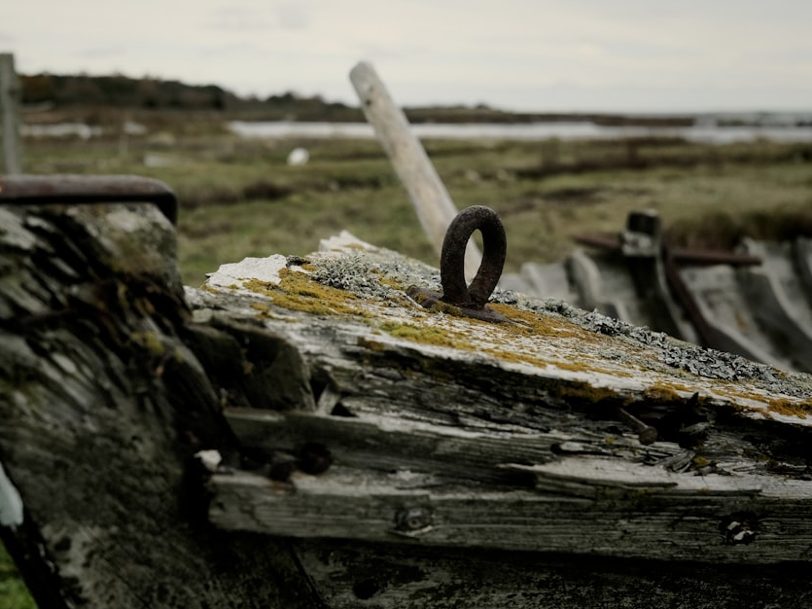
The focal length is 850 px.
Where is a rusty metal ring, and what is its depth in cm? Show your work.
Pixel: (487, 257)
Edges: (463, 306), (481, 205)
Span in pixels = √((481 − 463)² + (306 − 205)²) = 103 px
Physical span ≈ 12.7 cm
Distance from the camera = focal length × physical span / span in pixels = 850 × 12.7 / 103 = 104.8 cm
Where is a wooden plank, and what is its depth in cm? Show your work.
Pixel: (409, 161)
Edges: (357, 65), (472, 275)
Span in pixels = √((472 − 357)² + (275 − 65)²) = 239 px
Physical span ≈ 61.7 cm
Distance from the camera = focal length × physical span / span in pixels = 850 × 61.7 / 239 = 219.4 cm
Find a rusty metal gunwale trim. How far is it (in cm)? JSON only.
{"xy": [20, 193], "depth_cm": 69.1}
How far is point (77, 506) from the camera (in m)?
0.743
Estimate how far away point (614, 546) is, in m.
0.870
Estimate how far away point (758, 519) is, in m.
0.895
